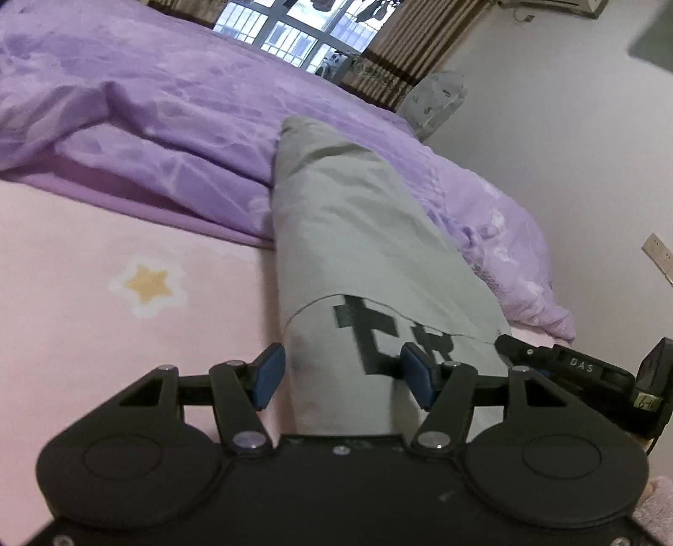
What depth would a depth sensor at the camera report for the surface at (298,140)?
About 0.29 m
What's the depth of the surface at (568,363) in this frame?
About 0.19 m
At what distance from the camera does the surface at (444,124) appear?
About 2.04 m
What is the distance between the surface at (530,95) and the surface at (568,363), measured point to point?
About 1.96 m
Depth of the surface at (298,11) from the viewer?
About 2.50 m
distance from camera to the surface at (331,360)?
About 0.14 m
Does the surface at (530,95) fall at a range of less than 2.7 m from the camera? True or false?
True
